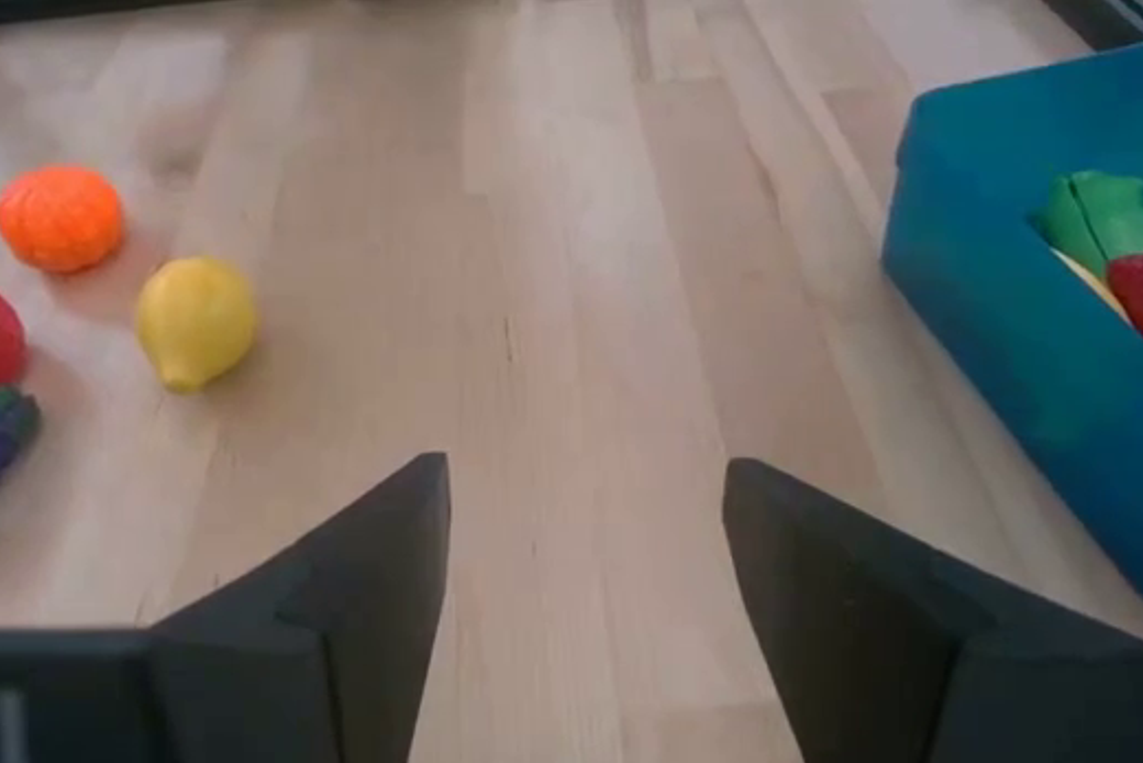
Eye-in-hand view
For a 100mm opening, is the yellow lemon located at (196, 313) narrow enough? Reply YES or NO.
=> YES
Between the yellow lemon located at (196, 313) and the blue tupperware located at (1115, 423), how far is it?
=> About 302mm apart.
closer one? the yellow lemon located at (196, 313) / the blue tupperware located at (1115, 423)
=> Closer: the blue tupperware
